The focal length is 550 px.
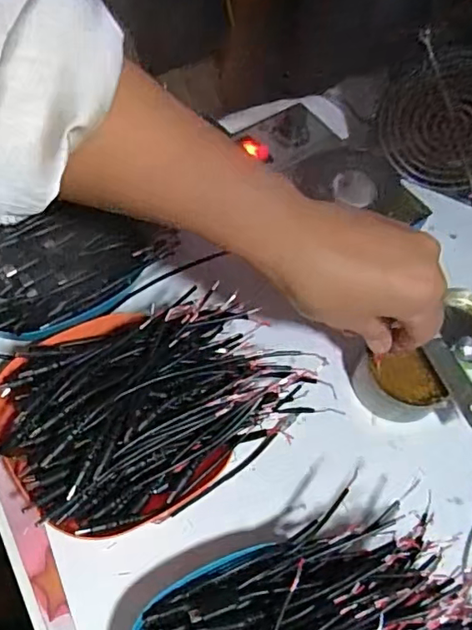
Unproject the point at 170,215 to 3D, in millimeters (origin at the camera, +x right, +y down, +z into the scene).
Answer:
(-34, -46, 282)

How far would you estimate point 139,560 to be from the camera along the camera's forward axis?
0.315 meters

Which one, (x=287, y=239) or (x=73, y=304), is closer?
(x=287, y=239)

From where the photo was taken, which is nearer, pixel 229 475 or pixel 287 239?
pixel 287 239

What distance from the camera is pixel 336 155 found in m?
0.455

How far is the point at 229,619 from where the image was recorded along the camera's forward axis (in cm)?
27.7

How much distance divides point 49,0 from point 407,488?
0.338 meters

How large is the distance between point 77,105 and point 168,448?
0.616 ft

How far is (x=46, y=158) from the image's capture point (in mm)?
250

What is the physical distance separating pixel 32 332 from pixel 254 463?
0.173m

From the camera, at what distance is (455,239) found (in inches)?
19.94

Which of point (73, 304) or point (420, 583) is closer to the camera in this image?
point (420, 583)

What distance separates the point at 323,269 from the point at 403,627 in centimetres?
18.8

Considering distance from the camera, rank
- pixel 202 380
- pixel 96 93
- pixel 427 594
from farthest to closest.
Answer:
pixel 202 380, pixel 427 594, pixel 96 93

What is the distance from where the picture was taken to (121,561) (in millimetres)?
312

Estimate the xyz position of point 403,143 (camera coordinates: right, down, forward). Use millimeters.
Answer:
(128, -130, 492)

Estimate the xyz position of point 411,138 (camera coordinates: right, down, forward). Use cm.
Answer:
(13.3, -13.2, 48.7)

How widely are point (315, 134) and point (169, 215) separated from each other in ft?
0.788

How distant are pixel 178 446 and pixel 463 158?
0.340 m

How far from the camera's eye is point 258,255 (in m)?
0.295

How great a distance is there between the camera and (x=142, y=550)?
0.319 m

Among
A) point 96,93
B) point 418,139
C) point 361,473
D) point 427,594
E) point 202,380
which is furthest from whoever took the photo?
point 418,139

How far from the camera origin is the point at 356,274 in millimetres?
306
